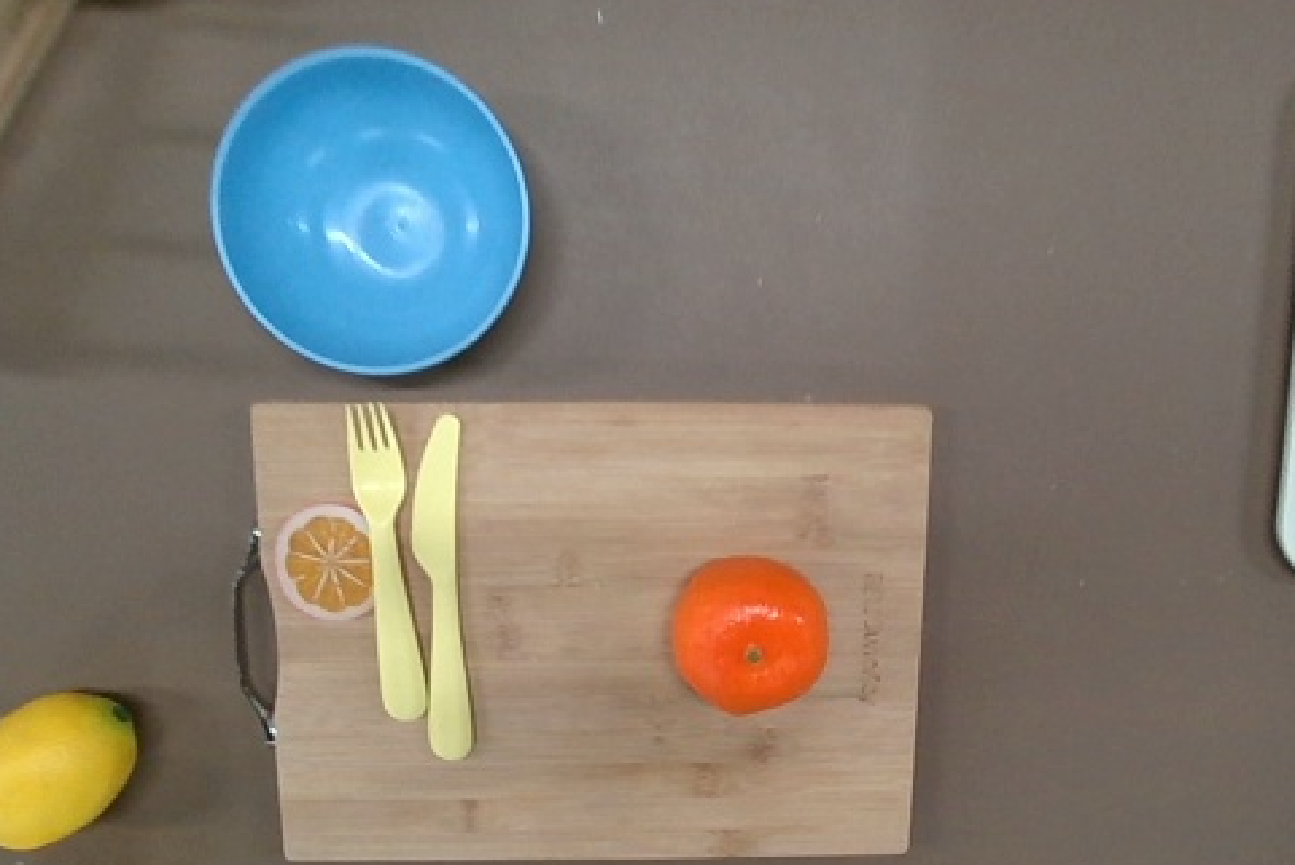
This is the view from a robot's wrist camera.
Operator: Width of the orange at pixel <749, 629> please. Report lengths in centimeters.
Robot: 7.2 cm
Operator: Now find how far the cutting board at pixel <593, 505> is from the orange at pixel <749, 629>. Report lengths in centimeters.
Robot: 10.3 cm
